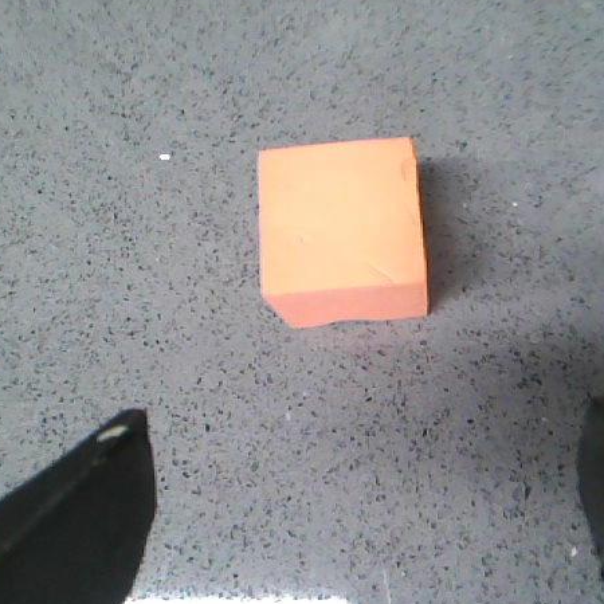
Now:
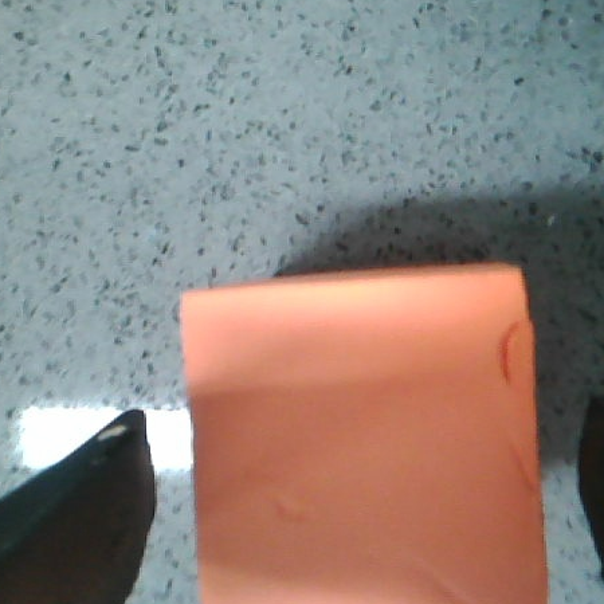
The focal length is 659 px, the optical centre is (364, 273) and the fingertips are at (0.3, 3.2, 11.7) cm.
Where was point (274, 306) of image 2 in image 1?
[300, 155]
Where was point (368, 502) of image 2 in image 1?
[341, 234]
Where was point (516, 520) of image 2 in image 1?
[408, 237]
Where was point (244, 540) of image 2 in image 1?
[284, 255]
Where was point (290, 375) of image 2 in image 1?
[306, 182]
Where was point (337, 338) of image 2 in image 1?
[328, 167]
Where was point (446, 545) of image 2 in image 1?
[377, 251]
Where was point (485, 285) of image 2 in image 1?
[394, 143]
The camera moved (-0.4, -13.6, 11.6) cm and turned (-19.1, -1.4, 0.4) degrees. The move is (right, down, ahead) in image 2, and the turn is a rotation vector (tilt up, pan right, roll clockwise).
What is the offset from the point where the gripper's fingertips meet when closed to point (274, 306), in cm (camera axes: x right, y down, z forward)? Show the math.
Match in image 1: (300, 155)
Lens distortion: small
With the camera's turn undone = (300, 155) rotated by (19.1, 1.4, -0.4) degrees = (307, -95)
Shift in y = -95 − 306 = -401 px
Pixels from centre = -95 − 273 = -368 px
Depth = (focal length × move down − pixels from centre × move ahead) ÷ shift = (659 × (-13.6) − (-368) × 11.6) ÷ (-401) = (-8962.4 − (-4268.8)) ÷ (-401) = -4693.6 ÷ (-401) = 11.7 cm
Right of the camera = (x − centre x) × depth ÷ focal length = (274 − 364) × 11.7 ÷ 659 = -1.6 cm
Down from the camera = (y − centre y) × depth ÷ focal length = (306 − 273) × 11.7 ÷ 659 = 0.6 cm
Offset = (right, down, depth) − fingertips = (-1.6, 0.6, 11.7) − (0.3, 3.2, 11.7) = (-1.9, -2.6, 0.0) cm
Between the fingers? no
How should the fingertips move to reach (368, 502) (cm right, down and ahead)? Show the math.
Match in image 1: (341, 234)
Lens distortion: small
With the camera's turn undone = (341, 234) rotated by (19.1, 1.4, -0.4) degrees = (355, 0)
Shift in y = 0 − 502 = -502 px
Pixels from centre = 0 − 273 = -273 px
Depth = (focal length × move down − pixels from centre × move ahead) ÷ shift = (659 × (-13.6) − (-273) × 11.6) ÷ (-502) = (-8962.4 − (-3166.8)) ÷ (-502) = -5795.6 ÷ (-502) = 11.5 cm
Right of the camera = (x − centre x) × depth ÷ focal length = (368 − 364) × 11.5 ÷ 659 = 0.1 cm
Down from the camera = (y − centre y) × depth ÷ focal length = (502 − 273) × 11.5 ÷ 659 = 4.0 cm
Offset = (right, down, depth) − fingertips = (0.1, 4.0, 11.5) − (0.3, 3.2, 11.7) = (-0.2, 0.8, -0.2) cm
Between the fingers? yes
